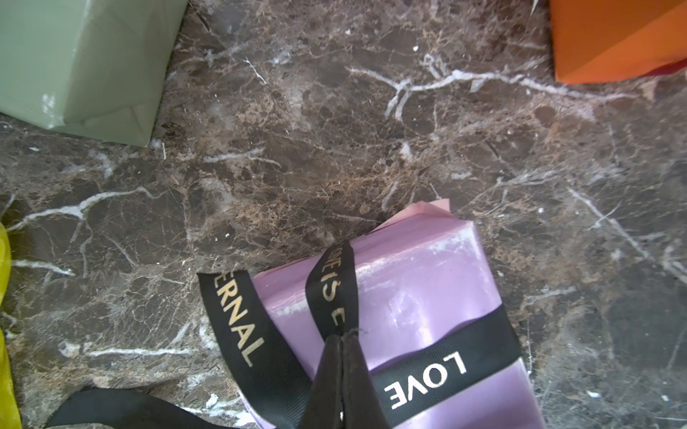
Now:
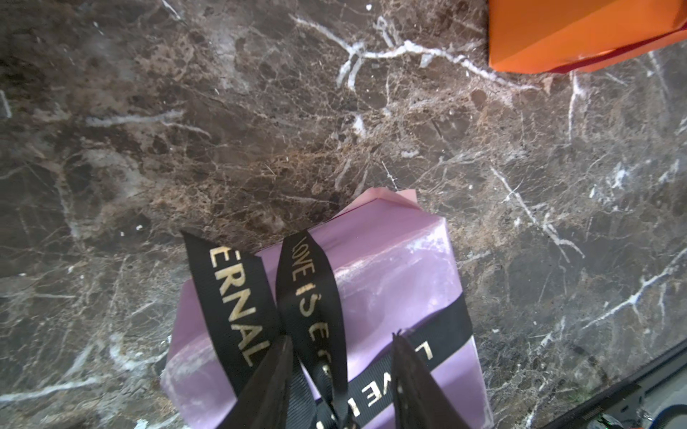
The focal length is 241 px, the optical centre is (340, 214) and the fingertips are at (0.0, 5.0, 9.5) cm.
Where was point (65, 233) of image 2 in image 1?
[183, 236]
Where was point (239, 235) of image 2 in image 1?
[296, 246]
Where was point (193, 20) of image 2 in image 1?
[274, 83]
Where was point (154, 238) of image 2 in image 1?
[236, 244]
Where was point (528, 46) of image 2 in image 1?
[604, 52]
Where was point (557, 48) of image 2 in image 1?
[650, 47]
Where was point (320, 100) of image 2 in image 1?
[369, 131]
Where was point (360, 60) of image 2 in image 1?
[407, 94]
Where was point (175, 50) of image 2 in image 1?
[261, 105]
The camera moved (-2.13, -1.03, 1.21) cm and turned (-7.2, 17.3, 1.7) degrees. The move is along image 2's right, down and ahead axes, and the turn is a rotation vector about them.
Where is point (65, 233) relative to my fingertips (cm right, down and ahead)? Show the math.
Same point in image 1: (183, 236)
Lens distortion: small
With the camera's turn undone = (183, 236) rotated by (7.2, -17.3, -1.7) degrees = (51, 215)
Shift in y = 215 - 233 = -18 px
Pixels from centre = 215 - 214 = 1 px
Depth = (focal length * move down - pixels from centre * move ahead) / shift = (241 * (-1.03) - 1 * 1.21) / (-18) = (-248.23 - 1.21) / (-18) = -249.44 / (-18) = 13.9 cm
Right of the camera = (x - centre x) * depth / focal length = (65 - 340) * 13.9 / 241 = -15.9 cm
Down from the camera = (y - centre y) * depth / focal length = (233 - 214) * 13.9 / 241 = 1.1 cm
From the fingertips = (right, down, depth) - fingertips = (-15.9, 1.1, 13.9) - (0.0, 5.0, 9.5) = (-15.9, -3.9, 4.4) cm
If I closed now, would that point be between the fingertips? no
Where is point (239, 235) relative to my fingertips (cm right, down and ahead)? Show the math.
Same point in image 1: (296, 246)
Lens distortion: small
With the camera's turn undone = (296, 246) rotated by (7.2, -17.3, -1.7) degrees = (215, 220)
Shift in x = 215 - 239 = -24 px
Pixels from centre = 215 - 340 = -125 px
Depth = (focal length * move right - pixels from centre * move ahead) / shift = (241 * (-2.13) - (-125) * 1.21) / (-24) = (-513.33 - (-151.25)) / (-24) = -362.08 / (-24) = 15.1 cm
Right of the camera = (x - centre x) * depth / focal length = (239 - 340) * 15.1 / 241 = -6.3 cm
Down from the camera = (y - centre y) * depth / focal length = (235 - 214) * 15.1 / 241 = 1.3 cm
From the fingertips = (right, down, depth) - fingertips = (-6.3, 1.3, 15.1) - (0.0, 5.0, 9.5) = (-6.3, -3.7, 5.6) cm
If I closed now, would that point be between the fingertips? no
